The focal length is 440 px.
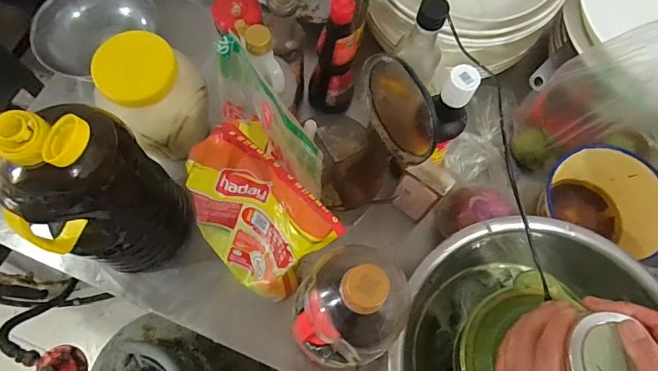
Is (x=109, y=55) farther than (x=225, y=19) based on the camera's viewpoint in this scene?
No

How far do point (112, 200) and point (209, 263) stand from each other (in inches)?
8.84

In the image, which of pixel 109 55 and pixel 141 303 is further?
pixel 141 303

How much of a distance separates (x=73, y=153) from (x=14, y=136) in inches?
1.59

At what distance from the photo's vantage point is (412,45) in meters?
0.488

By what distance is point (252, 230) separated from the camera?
48.0 cm

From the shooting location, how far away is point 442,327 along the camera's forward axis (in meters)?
0.576

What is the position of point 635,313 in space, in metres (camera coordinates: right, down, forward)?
(0.263, 0.110, 0.376)

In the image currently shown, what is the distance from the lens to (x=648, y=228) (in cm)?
57.6

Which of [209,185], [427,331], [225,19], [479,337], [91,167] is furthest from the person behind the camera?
[427,331]

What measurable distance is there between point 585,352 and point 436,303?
230mm

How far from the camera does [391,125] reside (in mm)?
552

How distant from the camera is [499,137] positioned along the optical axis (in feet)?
2.134

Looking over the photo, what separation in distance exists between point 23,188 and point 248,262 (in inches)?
9.75

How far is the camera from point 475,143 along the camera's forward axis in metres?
0.659

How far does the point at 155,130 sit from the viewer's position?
0.514m

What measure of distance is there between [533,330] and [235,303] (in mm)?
366

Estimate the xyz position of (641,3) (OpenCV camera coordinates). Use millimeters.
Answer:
(439, -256, 614)

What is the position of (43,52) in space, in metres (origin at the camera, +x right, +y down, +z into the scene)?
(-0.374, -0.174, 0.574)

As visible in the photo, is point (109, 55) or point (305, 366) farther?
point (305, 366)

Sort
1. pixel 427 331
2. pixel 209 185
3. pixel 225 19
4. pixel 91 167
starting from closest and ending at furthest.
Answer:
pixel 91 167 → pixel 209 185 → pixel 225 19 → pixel 427 331

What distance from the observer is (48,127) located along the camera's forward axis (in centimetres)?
31.9

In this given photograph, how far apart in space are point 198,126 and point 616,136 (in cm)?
56.8
